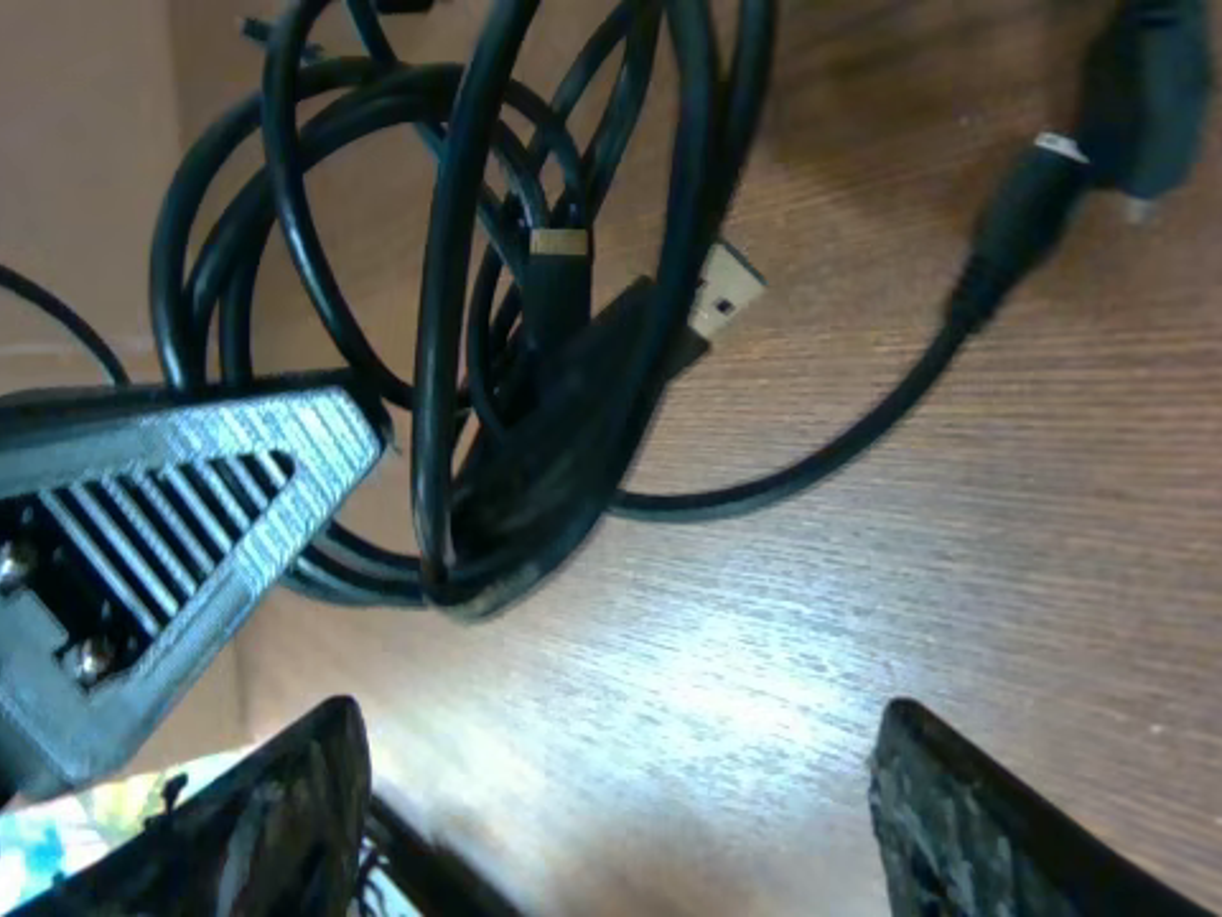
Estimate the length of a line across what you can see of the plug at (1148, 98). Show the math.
Physical size ≈ 2.1 cm
Endpoints: (1084, 89), (1207, 107)
Apparent size = √((1207 - 1084)² + (107 - 89)²) = 124 px
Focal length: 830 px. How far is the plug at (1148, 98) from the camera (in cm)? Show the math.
Distance = focal length × physical size / apparent size = 830 × 2.1 / 124 = 14.1 cm
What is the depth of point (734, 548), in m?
0.249
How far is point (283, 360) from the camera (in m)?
0.591
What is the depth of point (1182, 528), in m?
0.153
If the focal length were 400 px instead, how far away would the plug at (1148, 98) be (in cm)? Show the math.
Distance = focal length × physical size / apparent size = 400 × 2.1 / 124 = 6.8 cm
